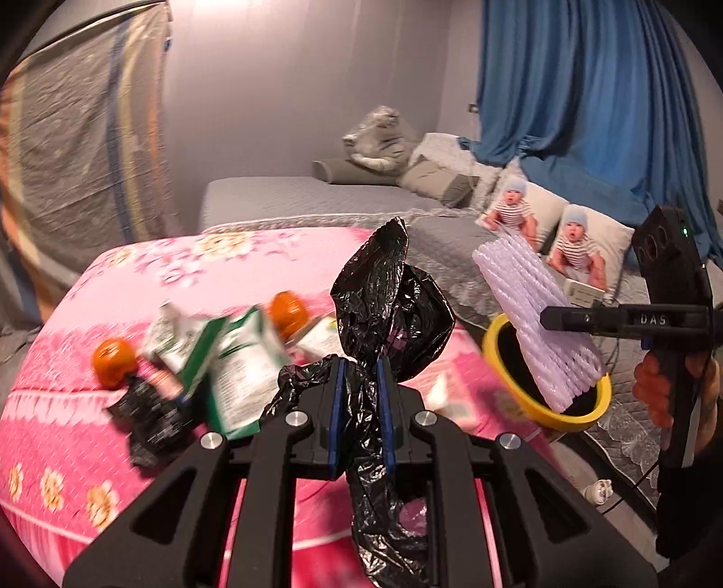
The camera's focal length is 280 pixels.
The point at (316,198) nearer to the lens than the point at (306,244)? (yes/no) No
Please report the distance between the lens and the point at (400,434). 2.8 inches
Tell me the distance from the camera to the point at (225,452). 2.3 inches
